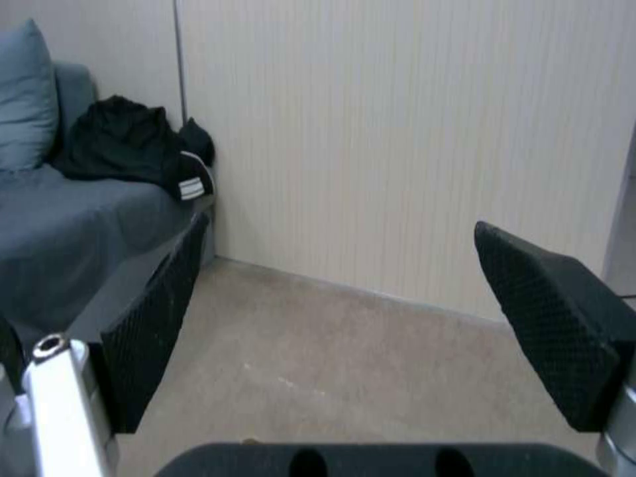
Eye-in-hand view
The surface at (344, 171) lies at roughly 40 in from the camera.
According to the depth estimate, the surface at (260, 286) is 44 in from the camera.
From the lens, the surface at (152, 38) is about 45 in away.
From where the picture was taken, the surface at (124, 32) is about 46 in away.
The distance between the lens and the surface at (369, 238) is 41 in.
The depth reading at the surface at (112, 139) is 42 in.
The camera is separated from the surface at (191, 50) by 44 in.
